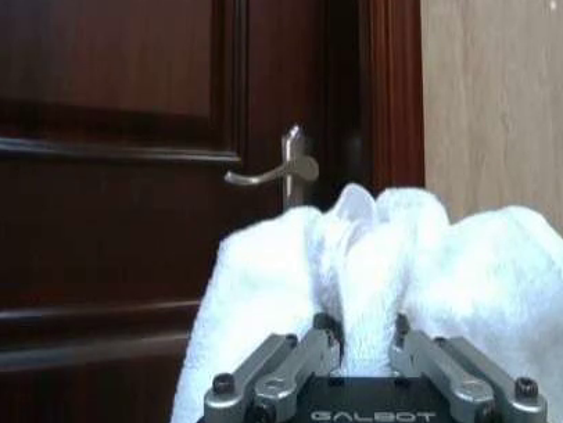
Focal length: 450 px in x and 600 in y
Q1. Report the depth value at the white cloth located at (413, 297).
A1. Approximately 21.2 cm.

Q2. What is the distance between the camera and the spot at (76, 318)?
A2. 53.0 cm.

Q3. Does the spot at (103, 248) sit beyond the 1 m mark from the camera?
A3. No

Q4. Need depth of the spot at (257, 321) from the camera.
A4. Roughly 21.7 cm.

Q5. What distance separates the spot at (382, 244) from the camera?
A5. Looks like 21.6 cm.

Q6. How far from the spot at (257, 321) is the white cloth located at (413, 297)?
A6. About 7.4 cm.

